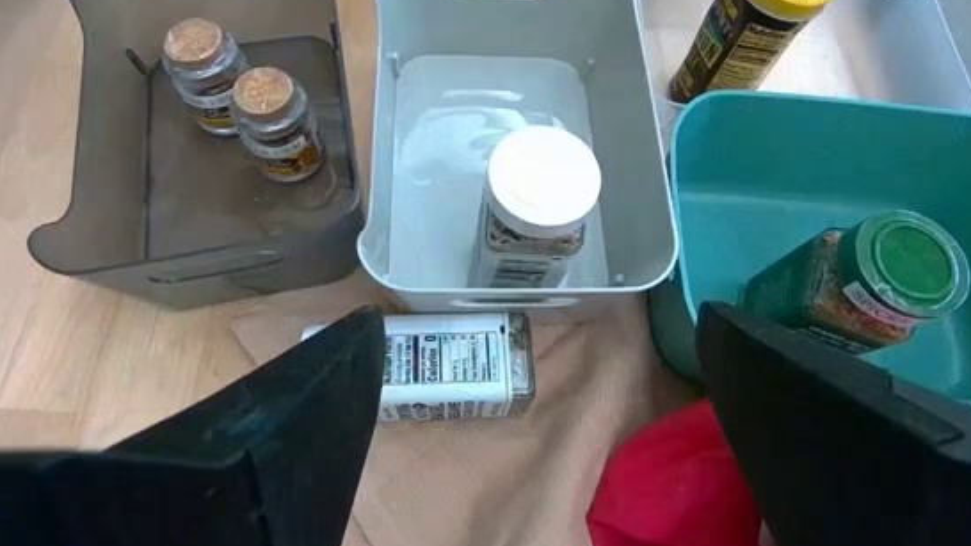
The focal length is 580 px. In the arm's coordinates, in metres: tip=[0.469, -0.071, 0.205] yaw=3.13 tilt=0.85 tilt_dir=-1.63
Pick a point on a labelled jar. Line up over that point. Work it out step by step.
Labelled jar: at (445, 369)
Spot straight below the gripper: (477, 465)
Error right in the picture ≈ -0.016 m
Error up in the picture ≈ 0.036 m
Picture right, in the arm's axes = (cos(yaw), sin(yaw)) = (cos(3.13), sin(3.13)) = (-1.000, 0.012)
Picture up, in the arm's axes = (-sin(yaw), cos(yaw)) = (-0.012, -1.000)
Move = error right * picture right + error up * picture up = -0.016 * (-1.000, 0.012) + 0.036 * (-0.012, -1.000) = (0.016, -0.036) m
Goal = tip + move = (0.469, -0.071) + (0.016, -0.036) = (0.485, -0.107) m
Distance to move = sqrt(0.016^2 + (-0.036)^2) = 0.039 m
Lined up before moving (within 0.02 m)? 0.039 >= 0.02, so no
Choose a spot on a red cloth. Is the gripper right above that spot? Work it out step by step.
Red cloth: at (678, 488)
Spot straight below the gripper: (477, 465)
Error right in the picture ≈ 0.090 m
Error up in the picture ≈ -0.012 m
Picture right, in the arm's axes = (cos(yaw), sin(yaw)) = (cos(3.13), sin(3.13)) = (-1.000, 0.012)
Picture up, in the arm's axes = (-sin(yaw), cos(yaw)) = (-0.012, -1.000)
Move = error right * picture right + error up * picture up = 0.090 * (-1.000, 0.012) + (-0.012) * (-0.012, -1.000) = (-0.090, 0.013) m
Goal = tip + move = (0.469, -0.071) + (-0.090, 0.013) = (0.379, -0.058) m
Distance to move = sqrt((-0.090)^2 + 0.013^2) = 0.091 m
Lined up (within 0.02 m)? 0.091 >= 0.02, so no
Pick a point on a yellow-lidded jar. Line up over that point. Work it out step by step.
Yellow-lidded jar: at (749, 16)
Spot straight below the gripper: (477, 465)
Error right in the picture ≈ 0.135 m
Error up in the picture ≈ 0.209 m
Picture right, in the arm's axes = (cos(yaw), sin(yaw)) = (cos(3.13), sin(3.13)) = (-1.000, 0.012)
Picture up, in the arm's axes = (-sin(yaw), cos(yaw)) = (-0.012, -1.000)
Move = error right * picture right + error up * picture up = 0.135 * (-1.000, 0.012) + 0.209 * (-0.012, -1.000) = (-0.138, -0.207) m
Goal = tip + move = (0.469, -0.071) + (-0.138, -0.207) = (0.331, -0.278) m
Distance to move = sqrt((-0.138)^2 + (-0.207)^2) = 0.249 m
Lined up before moving (within 0.02 m)? 0.249 >= 0.02, so no
